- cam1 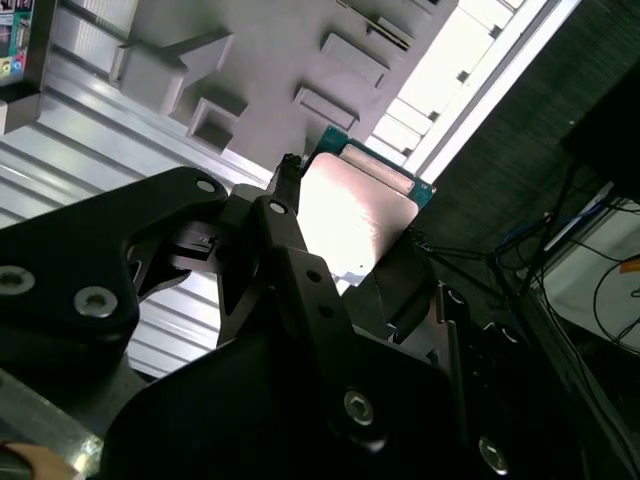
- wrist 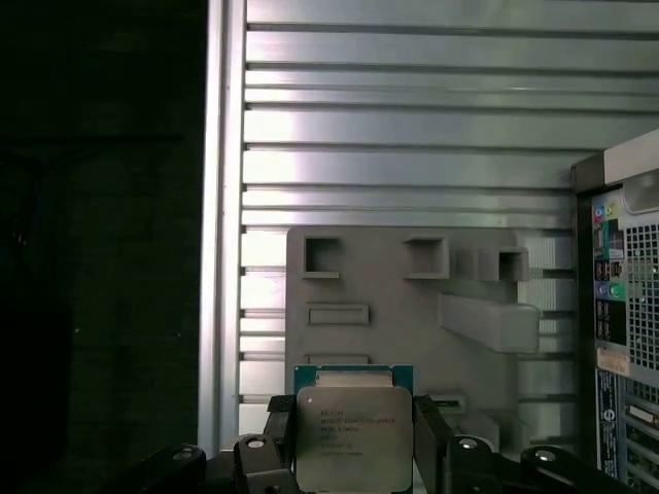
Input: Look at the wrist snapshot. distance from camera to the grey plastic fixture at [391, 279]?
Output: About 38.2 centimetres.
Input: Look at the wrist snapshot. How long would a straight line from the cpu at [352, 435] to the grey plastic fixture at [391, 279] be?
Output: About 24.3 centimetres.
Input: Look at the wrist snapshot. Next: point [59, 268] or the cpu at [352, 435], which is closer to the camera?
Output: The cpu at [352, 435].
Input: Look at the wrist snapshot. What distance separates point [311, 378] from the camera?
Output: About 15.5 centimetres.
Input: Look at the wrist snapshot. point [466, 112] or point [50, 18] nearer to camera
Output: Point [466, 112].
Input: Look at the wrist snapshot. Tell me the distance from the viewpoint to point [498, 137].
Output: About 39.7 centimetres.
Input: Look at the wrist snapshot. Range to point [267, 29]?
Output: About 40.0 centimetres.
